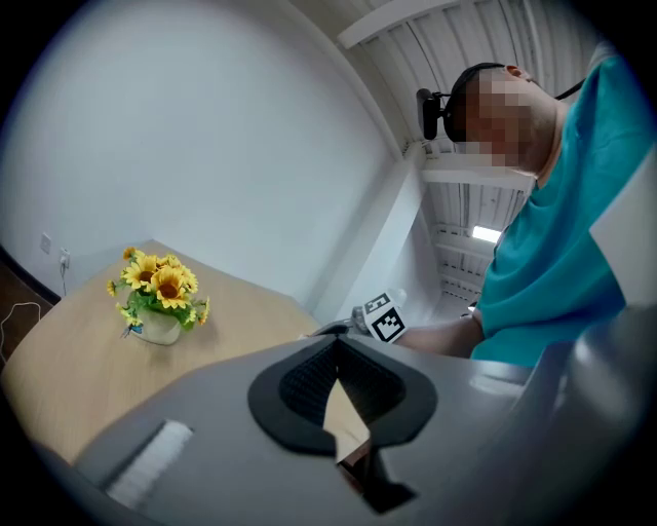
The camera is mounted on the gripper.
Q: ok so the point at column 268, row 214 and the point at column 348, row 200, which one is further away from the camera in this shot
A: The point at column 348, row 200.
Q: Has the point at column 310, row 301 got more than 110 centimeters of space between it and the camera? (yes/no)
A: Yes.
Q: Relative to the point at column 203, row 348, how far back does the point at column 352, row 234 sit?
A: Around 114 centimeters.
